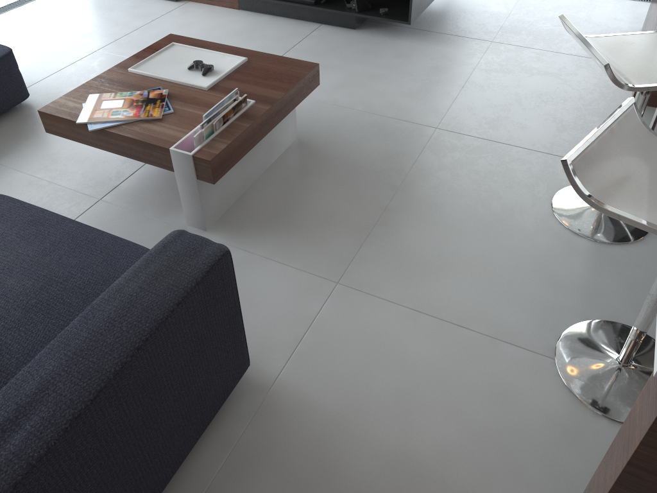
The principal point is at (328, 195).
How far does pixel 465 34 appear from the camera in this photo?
11.4ft

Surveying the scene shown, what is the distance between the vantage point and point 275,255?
2.01 metres

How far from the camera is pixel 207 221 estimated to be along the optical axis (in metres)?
2.10

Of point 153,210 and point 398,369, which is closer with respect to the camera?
point 398,369

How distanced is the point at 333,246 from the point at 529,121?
1253 mm

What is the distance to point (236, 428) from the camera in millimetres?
1501

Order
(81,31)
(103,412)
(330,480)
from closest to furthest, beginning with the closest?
(103,412)
(330,480)
(81,31)

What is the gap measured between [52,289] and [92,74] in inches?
79.4

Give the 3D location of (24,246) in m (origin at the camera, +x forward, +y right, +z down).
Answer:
(1.60, -0.86, 0.14)

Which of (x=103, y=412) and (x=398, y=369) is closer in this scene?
(x=103, y=412)

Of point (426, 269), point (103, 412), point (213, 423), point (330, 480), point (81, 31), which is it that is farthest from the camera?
point (81, 31)

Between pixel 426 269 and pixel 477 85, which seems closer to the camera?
pixel 426 269

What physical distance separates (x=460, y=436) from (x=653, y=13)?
8.57 feet

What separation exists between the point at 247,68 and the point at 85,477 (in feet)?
5.66

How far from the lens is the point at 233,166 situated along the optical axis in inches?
85.2

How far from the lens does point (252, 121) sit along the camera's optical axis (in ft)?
6.78

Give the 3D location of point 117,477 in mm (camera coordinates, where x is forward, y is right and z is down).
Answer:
(1154, -429, 573)

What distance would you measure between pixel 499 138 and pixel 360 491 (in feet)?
5.58

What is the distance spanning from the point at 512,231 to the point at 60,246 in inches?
59.7

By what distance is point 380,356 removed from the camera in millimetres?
1670

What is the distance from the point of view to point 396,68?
315 cm

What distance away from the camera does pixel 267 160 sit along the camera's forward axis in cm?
240

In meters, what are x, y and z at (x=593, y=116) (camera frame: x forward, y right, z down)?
(2.71, 1.27, -0.38)
